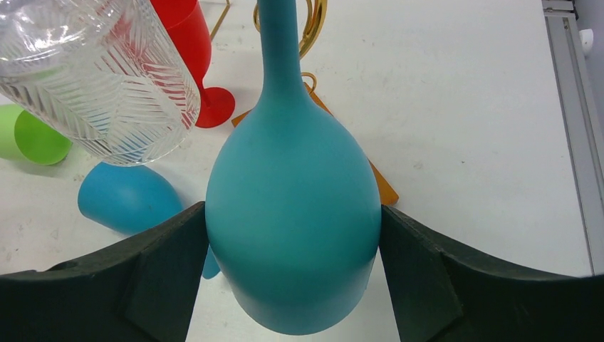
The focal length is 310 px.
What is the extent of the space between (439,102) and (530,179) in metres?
0.149

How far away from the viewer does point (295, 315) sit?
12.3 cm

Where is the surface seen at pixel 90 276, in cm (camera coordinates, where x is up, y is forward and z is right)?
(-2.2, 6.2, -4.3)

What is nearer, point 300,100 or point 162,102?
point 300,100

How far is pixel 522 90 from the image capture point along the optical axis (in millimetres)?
430

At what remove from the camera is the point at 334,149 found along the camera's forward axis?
0.108m

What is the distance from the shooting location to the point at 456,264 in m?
0.076

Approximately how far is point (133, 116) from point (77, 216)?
35.6cm

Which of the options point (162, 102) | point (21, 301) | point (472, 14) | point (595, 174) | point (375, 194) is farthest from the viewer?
point (472, 14)

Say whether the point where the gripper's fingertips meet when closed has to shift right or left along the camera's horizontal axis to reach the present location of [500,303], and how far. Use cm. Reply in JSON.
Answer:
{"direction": "right", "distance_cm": 4.2}

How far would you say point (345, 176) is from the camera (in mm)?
108

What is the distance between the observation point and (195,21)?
0.316m

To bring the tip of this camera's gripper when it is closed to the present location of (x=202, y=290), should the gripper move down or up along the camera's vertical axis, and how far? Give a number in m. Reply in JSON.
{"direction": "down", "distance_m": 0.118}

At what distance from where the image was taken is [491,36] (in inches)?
18.79

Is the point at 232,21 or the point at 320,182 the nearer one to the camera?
the point at 320,182

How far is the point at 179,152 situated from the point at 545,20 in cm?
61.4

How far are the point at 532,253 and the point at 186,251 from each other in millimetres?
379

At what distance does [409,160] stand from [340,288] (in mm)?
314

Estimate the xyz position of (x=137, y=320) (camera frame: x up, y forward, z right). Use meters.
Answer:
(-0.039, 0.080, -0.043)

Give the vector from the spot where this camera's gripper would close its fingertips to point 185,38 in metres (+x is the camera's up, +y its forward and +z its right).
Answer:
(0.155, 0.168, -0.115)

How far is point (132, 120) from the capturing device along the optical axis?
0.139 metres

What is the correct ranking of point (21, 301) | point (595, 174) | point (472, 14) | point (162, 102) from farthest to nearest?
1. point (472, 14)
2. point (595, 174)
3. point (162, 102)
4. point (21, 301)

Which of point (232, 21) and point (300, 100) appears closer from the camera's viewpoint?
point (300, 100)

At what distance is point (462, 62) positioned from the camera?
46.0 centimetres

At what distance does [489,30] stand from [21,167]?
0.740 metres

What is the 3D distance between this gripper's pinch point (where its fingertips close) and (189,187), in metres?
0.296

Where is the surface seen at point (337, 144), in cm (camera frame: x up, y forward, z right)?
(0.9, 10.9, 1.3)
